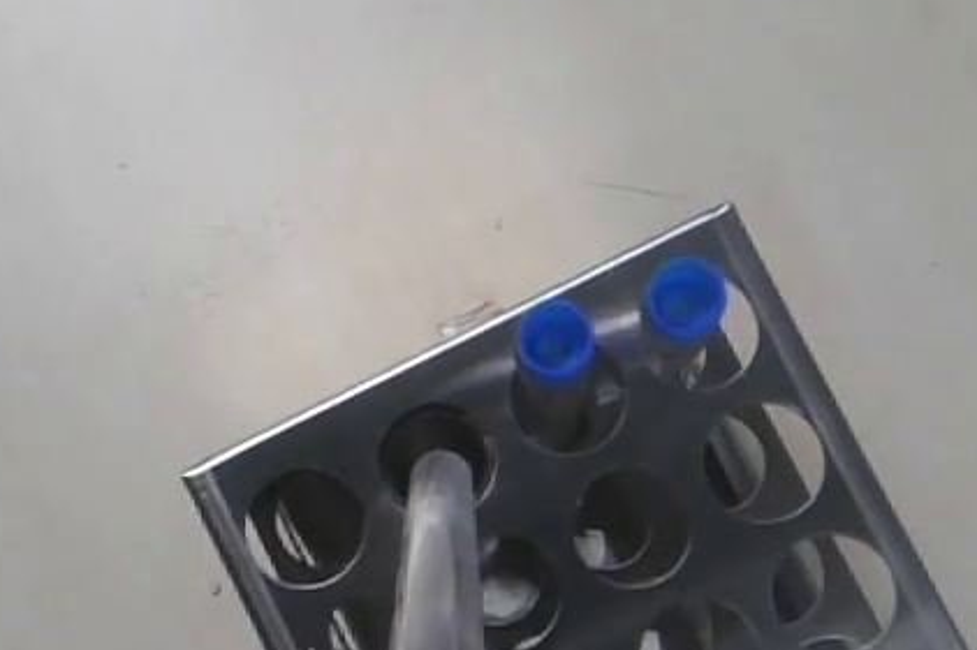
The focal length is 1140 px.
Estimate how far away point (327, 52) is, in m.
0.29
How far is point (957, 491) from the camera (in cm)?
28.6
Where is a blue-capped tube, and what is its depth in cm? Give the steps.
Location: (556, 331)
Edges: (517, 373), (591, 373)
Size in pixels = 591 - 517 = 74 px
Physical size ~ 1.1 cm
Distance from the camera = focal length * physical size / size in pixels = 1140 * 1.1 / 74 = 16.9 cm
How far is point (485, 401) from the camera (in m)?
0.20
